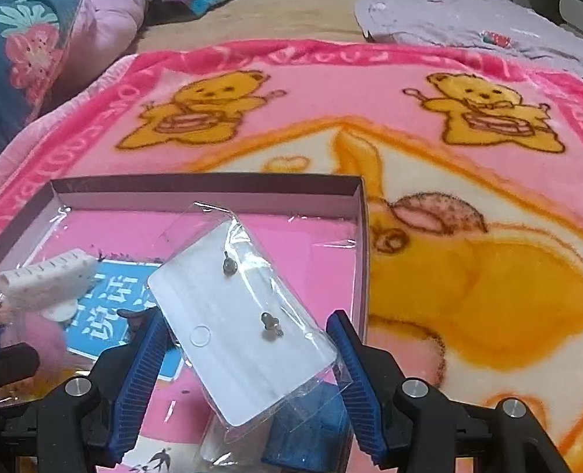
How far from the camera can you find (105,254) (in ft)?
0.869

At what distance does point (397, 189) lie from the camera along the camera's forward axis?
0.293 m

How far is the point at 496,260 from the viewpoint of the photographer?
0.751 feet

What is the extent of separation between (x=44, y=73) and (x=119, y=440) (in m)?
0.578

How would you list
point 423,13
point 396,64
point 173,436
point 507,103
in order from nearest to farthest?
point 173,436 → point 507,103 → point 396,64 → point 423,13

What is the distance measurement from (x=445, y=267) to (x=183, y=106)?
388mm

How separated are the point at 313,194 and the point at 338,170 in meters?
0.067

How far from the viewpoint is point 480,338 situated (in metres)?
0.191

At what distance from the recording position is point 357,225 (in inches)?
10.01

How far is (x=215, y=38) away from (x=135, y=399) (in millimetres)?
861

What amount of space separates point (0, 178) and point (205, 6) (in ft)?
3.121

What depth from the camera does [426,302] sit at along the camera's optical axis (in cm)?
21.5

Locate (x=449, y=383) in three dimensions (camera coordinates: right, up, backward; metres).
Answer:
(0.091, -0.082, -0.175)

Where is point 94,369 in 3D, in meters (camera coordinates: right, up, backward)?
(-0.049, -0.035, -0.077)

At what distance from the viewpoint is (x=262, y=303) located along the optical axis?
105 millimetres

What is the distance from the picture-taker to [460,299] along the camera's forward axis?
0.697 feet

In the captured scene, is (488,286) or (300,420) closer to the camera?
(300,420)

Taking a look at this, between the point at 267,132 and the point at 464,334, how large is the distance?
0.278 meters

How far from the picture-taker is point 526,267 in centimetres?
22.0

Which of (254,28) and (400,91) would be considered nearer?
(400,91)

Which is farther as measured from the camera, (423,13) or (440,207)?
(423,13)

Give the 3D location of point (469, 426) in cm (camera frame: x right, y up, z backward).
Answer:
(4.3, -4.3, -6.7)

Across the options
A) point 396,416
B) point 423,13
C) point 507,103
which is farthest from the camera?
point 423,13
